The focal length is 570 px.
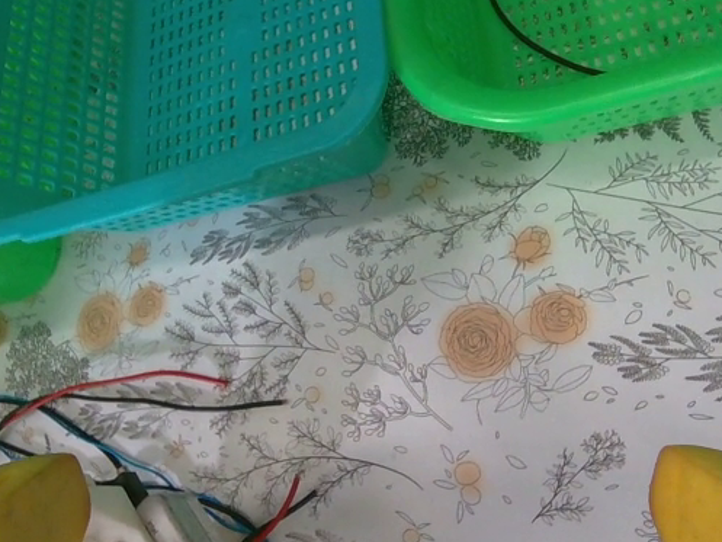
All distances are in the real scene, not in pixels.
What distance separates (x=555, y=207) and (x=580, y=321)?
0.061m

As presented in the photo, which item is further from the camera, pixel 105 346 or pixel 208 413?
pixel 105 346

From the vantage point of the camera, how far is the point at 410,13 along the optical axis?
23.6 centimetres

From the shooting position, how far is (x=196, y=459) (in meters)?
0.337

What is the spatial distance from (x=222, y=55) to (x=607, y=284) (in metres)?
0.302

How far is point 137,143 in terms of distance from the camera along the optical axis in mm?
412

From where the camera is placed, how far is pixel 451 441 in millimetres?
285

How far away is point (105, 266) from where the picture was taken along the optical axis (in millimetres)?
401

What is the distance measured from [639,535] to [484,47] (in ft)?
0.837

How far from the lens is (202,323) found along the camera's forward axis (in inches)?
14.11

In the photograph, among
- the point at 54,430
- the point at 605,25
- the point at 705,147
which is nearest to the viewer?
the point at 705,147

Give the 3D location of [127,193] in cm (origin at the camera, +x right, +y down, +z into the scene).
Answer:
(-10.8, -3.6, 26.2)

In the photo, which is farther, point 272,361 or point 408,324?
point 272,361

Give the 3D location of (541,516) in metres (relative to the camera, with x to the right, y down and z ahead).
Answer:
(0.083, 0.113, 0.262)

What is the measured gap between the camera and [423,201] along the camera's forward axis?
32.1 centimetres

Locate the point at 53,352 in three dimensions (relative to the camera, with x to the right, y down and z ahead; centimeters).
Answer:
(-21.9, 5.8, 40.1)

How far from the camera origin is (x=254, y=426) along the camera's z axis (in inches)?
12.90

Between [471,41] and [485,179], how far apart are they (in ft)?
0.245

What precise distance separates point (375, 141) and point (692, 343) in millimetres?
181

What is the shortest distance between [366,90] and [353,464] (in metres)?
0.190

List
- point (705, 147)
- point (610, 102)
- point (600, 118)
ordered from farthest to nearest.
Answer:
1. point (705, 147)
2. point (600, 118)
3. point (610, 102)

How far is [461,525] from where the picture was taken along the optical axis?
0.274 metres

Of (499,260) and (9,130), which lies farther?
(9,130)
